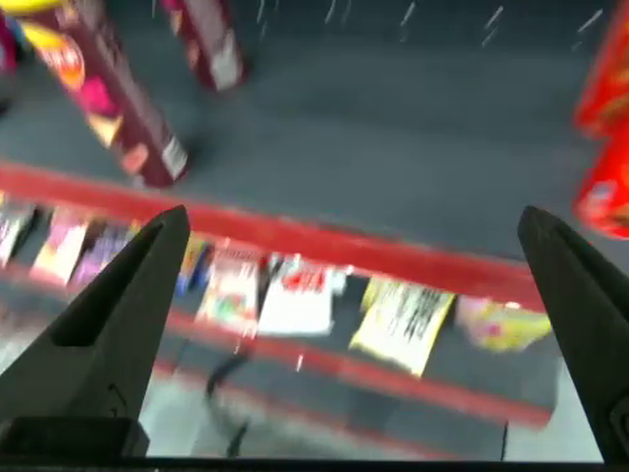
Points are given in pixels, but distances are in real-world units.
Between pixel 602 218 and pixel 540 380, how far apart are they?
1.558ft

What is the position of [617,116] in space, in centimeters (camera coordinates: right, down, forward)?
(27.9, -11.1, 39.2)

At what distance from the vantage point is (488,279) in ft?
1.211

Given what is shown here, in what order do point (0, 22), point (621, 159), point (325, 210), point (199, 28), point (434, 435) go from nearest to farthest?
point (621, 159) < point (325, 210) < point (199, 28) < point (0, 22) < point (434, 435)

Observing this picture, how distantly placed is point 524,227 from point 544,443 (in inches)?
50.29

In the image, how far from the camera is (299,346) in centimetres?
80.1

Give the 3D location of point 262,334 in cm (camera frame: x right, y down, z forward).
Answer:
(-9.9, 18.9, 82.0)

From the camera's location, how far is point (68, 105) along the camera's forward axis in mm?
607

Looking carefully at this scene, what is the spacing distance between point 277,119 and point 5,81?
1.595ft

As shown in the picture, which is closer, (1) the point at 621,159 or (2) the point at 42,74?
(1) the point at 621,159

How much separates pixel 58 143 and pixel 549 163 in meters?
0.579

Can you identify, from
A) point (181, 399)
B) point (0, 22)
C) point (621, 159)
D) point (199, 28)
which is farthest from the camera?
point (181, 399)

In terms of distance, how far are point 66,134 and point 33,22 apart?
30.2 cm

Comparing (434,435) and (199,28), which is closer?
(199,28)

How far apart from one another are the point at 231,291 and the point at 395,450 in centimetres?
60.6

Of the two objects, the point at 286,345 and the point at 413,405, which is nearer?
the point at 286,345

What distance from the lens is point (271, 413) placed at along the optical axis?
116.9cm

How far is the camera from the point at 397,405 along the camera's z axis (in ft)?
3.669

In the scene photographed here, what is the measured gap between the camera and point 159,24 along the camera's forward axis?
0.666 m

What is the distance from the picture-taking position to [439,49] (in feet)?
1.763

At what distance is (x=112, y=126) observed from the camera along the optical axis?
377 mm

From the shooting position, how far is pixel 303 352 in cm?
80.1

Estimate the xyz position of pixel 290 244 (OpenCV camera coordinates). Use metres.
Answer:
(-0.024, 0.009, 0.427)
